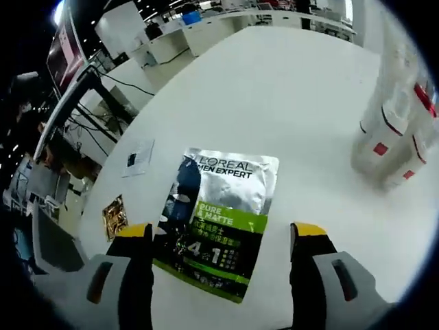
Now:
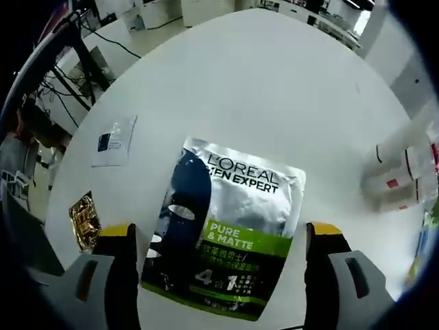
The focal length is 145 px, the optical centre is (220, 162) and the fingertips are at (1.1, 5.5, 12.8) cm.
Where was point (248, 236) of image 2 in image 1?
[228, 213]
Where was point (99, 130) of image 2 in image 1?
[127, 151]
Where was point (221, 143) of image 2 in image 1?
[209, 148]
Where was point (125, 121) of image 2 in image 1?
[146, 143]
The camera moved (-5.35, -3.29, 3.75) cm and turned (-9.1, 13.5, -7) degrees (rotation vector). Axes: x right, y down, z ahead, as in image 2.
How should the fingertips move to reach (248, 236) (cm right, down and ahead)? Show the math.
Same point in image 1: (228, 213)
Lens distortion: significant, but it mostly cancels in the depth
Corrected for the turn = (228, 213) rotated by (9.1, -13.5, 7) degrees = (189, 187)
Parallax in x = 189 - 248 = -59 px
Pixels from centre = 189 - 220 = -31 px
Depth = (focal length · move right - pixels from centre · move ahead) / parallax = (145 · (-5.35) - (-31) · 3.75) / (-59) = (-775.75 - (-116.25)) / (-59) = -659.5 / (-59) = 11.2 cm
Right of the camera ≈ 2.4 cm
Down from the camera ≈ 6.4 cm
Offset = (right, down, depth) - fingertips = (2.4, 6.4, 11.2) - (1.1, 5.5, 12.8) = (1.3, 0.9, -1.6) cm
Is that point where the fingertips would close? yes
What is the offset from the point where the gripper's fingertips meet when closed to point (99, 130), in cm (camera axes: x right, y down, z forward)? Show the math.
Same point in image 1: (127, 151)
Lens distortion: too large to triangulate
Depth ≈ 14.3 cm
Right of the camera ≈ -16.7 cm
Down from the camera ≈ -4.4 cm
Offset = (right, down, depth) - fingertips = (-16.7, -4.4, 14.3) - (1.1, 5.5, 12.8) = (-17.8, -9.9, 1.5) cm
Is that point where the fingertips would close? no
